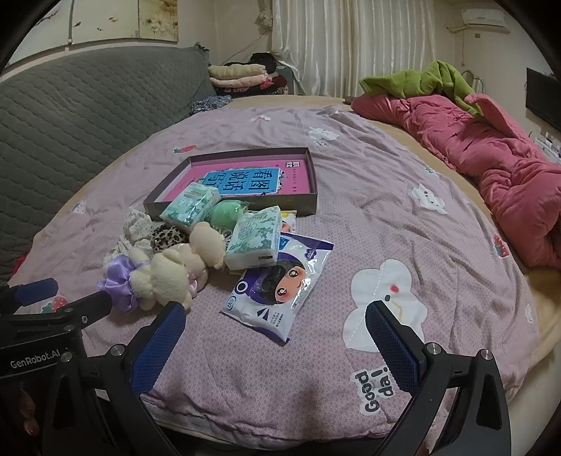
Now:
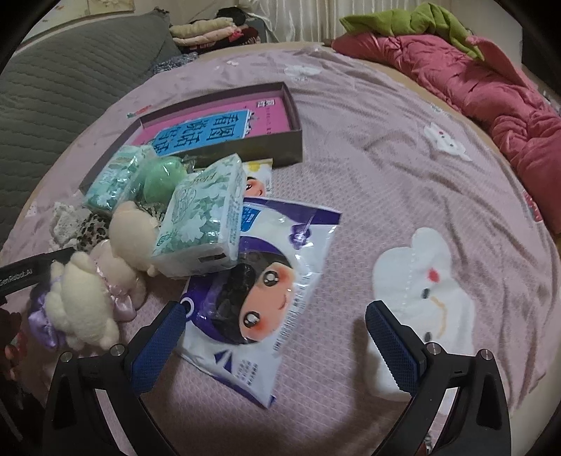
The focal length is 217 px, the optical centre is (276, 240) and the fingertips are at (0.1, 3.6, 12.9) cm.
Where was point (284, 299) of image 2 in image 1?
[300, 283]
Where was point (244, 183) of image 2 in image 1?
[281, 223]
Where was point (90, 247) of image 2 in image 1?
[166, 246]
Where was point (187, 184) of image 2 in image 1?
[248, 219]
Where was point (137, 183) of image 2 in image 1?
[207, 212]
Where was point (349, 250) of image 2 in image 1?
[339, 267]
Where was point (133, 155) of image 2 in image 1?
[204, 192]
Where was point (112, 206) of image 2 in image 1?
[190, 223]
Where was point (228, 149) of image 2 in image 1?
[269, 201]
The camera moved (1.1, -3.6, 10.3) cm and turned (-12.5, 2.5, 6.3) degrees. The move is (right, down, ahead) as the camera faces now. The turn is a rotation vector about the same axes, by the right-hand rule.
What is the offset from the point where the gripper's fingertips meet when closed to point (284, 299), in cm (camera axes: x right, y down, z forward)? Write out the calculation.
In image 1: (300, 283)
Lens distortion: small
Corrected for the turn = (300, 283) rotated by (12.5, -2.5, -6.3) degrees = (292, 233)
Shift in y = 233 - 299 = -66 px
Pixels from centre = 233 - 240 = -7 px
Depth = (focal length * move down - pixels from centre * move ahead) / shift = (217 * (-3.6) - (-7) * 10.3) / (-66) = (-781.2 - (-72.1)) / (-66) = -709.1 / (-66) = 10.7 cm
Right of the camera = (x - centre x) * depth / focal length = (284 - 276) * 10.7 / 217 = 0.4 cm
Down from the camera = (y - centre y) * depth / focal length = (299 - 240) * 10.7 / 217 = 2.9 cm
From the fingertips = (right, down, depth) - fingertips = (0.4, 2.9, 10.7) - (0.1, 3.6, 12.9) = (0.3, -0.7, -2.2) cm
Would closing now pinch that exact spot? maybe
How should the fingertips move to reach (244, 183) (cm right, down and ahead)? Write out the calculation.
In image 1: (281, 223)
Lens distortion: small
Corrected for the turn = (281, 223) rotated by (12.5, -2.5, -6.3) degrees = (267, 174)
Shift in x = 267 - 244 = 23 px
Pixels from centre = 267 - 276 = -9 px
Depth = (focal length * move right - pixels from centre * move ahead) / shift = (217 * 1.1 - (-9) * 10.3) / 23 = (238.7 - (-92.7)) / 23 = 331.4 / 23 = 14.4 cm
Right of the camera = (x - centre x) * depth / focal length = (244 - 276) * 14.4 / 217 = -2.1 cm
Down from the camera = (y - centre y) * depth / focal length = (183 - 240) * 14.4 / 217 = -3.8 cm
From the fingertips = (right, down, depth) - fingertips = (-2.1, -3.8, 14.4) - (0.1, 3.6, 12.9) = (-2.2, -7.4, 1.5) cm
Would closing now pinch that exact spot? no
